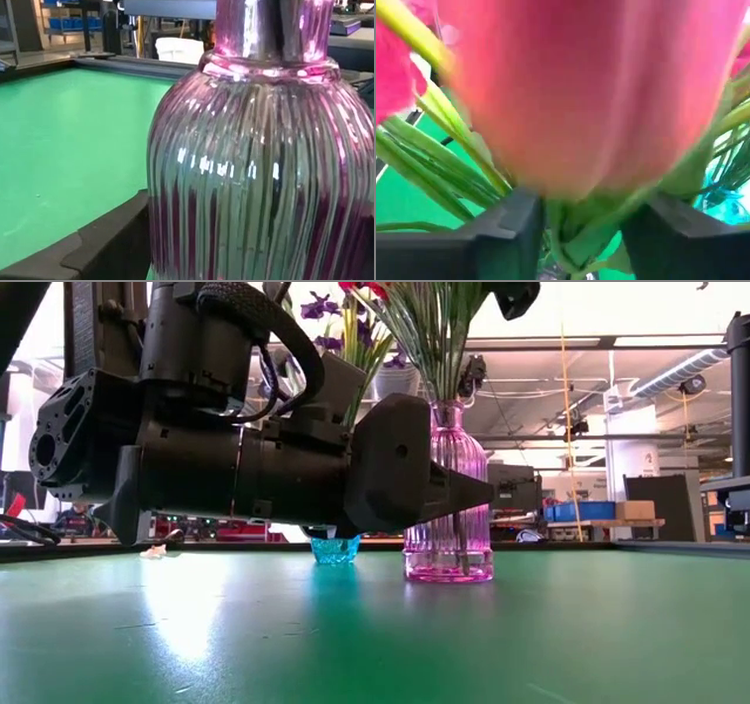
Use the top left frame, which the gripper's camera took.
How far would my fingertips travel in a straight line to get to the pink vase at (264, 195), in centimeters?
3.9
